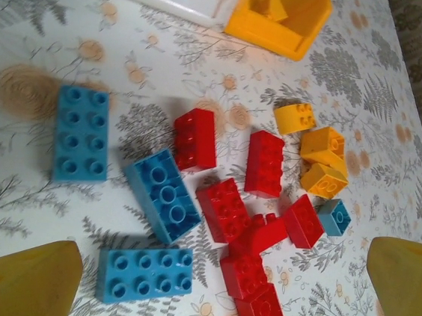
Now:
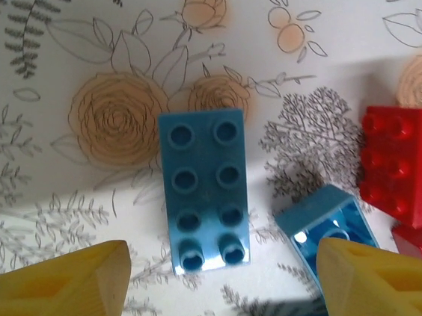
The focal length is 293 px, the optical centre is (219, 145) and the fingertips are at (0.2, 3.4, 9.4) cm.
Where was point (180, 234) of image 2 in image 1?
[64, 151]
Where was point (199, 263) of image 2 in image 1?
[74, 170]
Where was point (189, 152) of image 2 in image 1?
[78, 104]
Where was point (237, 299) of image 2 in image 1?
[94, 229]
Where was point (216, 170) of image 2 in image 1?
[92, 117]
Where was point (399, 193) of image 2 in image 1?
[190, 149]
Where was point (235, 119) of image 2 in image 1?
[105, 96]
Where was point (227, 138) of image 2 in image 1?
[100, 102]
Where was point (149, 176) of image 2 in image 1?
[42, 130]
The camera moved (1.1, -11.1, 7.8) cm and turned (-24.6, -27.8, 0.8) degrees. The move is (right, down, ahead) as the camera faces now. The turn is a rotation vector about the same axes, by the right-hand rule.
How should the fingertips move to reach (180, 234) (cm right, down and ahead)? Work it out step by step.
Match in image 1: (64, 151)
Lens distortion: small
With the camera's turn undone = (64, 151) rotated by (24.6, 27.8, -0.8) degrees = (214, 24)
Parallax in y = 24 - 234 = -210 px
Pixels from centre = 24 - 145 = -121 px
Depth = (focal length × move down - pixels from centre × move ahead) / parallax = (293 × (-11.1) - (-121) × 7.8) / (-210) = (-3252.3 - (-943.8)) / (-210) = -2308.5 / (-210) = 11.0 cm
Right of the camera = (x - centre x) × depth / focal length = (180 - 219) × 11.0 / 293 = -1.5 cm
Down from the camera = (y - centre y) × depth / focal length = (234 - 145) × 11.0 / 293 = 3.3 cm
From the fingertips = (right, down, depth) - fingertips = (-1.5, 3.3, 11.0) - (0.2, 3.4, 9.4) = (-1.7, -0.1, 1.6) cm
Between the fingers? maybe
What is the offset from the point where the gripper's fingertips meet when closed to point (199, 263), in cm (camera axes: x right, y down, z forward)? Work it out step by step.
Match in image 1: (74, 170)
Lens distortion: small
With the camera's turn undone = (74, 170) rotated by (24.6, 27.8, -0.8) degrees = (225, 43)
Parallax in y = 43 - 263 = -220 px
Pixels from centre = 43 - 145 = -102 px
Depth = (focal length × move down - pixels from centre × move ahead) / parallax = (293 × (-11.1) - (-102) × 7.8) / (-220) = (-3252.3 - (-795.6)) / (-220) = -2456.7 / (-220) = 11.2 cm
Right of the camera = (x - centre x) × depth / focal length = (199 - 219) × 11.2 / 293 = -0.8 cm
Down from the camera = (y - centre y) × depth / focal length = (263 - 145) × 11.2 / 293 = 4.5 cm
From the fingertips = (right, down, depth) - fingertips = (-0.8, 4.5, 11.2) - (0.2, 3.4, 9.4) = (-1.0, 1.1, 1.8) cm
Between the fingers? maybe
